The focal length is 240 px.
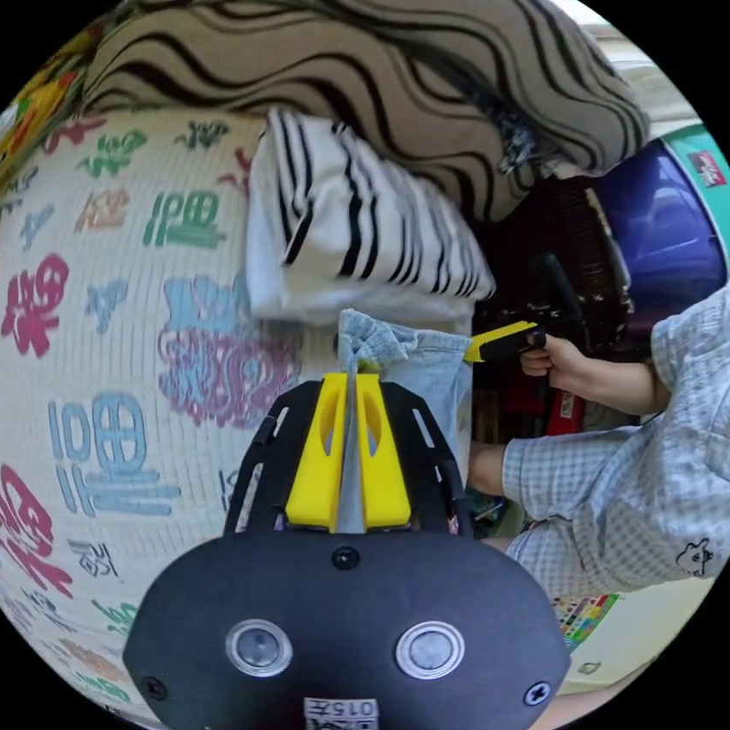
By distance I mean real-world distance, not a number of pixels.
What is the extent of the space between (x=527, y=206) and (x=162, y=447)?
0.897 metres

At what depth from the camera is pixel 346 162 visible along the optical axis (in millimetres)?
198

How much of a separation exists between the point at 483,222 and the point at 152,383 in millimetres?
805

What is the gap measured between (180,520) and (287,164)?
388mm

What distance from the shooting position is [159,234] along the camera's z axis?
196 millimetres

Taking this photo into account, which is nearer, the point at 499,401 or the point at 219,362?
the point at 219,362

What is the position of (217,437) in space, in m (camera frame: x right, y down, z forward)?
(-0.160, 0.079, 0.226)

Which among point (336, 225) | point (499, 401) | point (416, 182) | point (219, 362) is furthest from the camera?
point (499, 401)

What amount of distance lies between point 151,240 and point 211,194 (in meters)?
0.101

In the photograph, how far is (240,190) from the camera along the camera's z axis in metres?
0.254

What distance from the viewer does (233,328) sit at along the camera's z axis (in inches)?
9.71

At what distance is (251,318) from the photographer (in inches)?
10.15

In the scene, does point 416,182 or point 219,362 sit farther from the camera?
point 416,182

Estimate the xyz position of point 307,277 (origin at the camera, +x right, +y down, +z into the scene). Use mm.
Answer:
(-53, -82, 212)

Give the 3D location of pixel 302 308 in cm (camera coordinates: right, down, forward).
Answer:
(-6.1, -5.5, 22.7)

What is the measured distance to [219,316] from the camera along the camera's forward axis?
237 millimetres

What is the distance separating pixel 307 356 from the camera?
0.967 ft

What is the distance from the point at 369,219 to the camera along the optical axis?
207 millimetres

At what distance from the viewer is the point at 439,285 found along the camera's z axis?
0.308 metres

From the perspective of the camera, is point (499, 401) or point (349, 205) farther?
point (499, 401)

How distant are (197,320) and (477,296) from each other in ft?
1.322

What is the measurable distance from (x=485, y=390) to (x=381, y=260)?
42.18 inches

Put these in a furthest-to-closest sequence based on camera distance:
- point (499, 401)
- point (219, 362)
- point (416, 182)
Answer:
point (499, 401)
point (416, 182)
point (219, 362)
